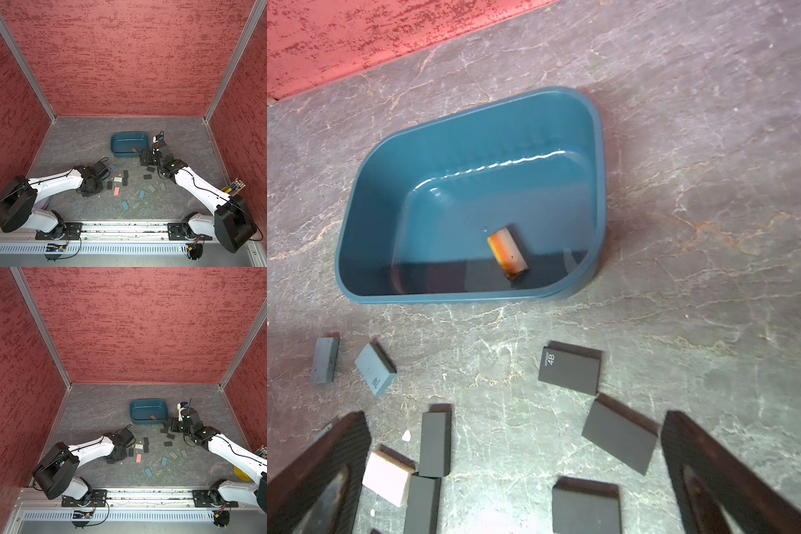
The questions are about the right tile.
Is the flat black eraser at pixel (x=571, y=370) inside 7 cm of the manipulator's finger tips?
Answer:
No.
